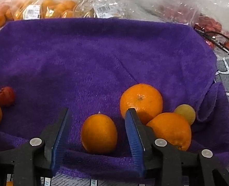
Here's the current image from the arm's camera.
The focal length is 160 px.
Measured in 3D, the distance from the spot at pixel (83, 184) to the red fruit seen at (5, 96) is 13 cm.
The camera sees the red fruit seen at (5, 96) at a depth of 15 cm.
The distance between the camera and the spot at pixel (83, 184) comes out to 12 cm.
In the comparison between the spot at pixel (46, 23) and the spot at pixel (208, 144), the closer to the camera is the spot at pixel (208, 144).
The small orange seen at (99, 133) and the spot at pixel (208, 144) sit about 11 cm from each other.
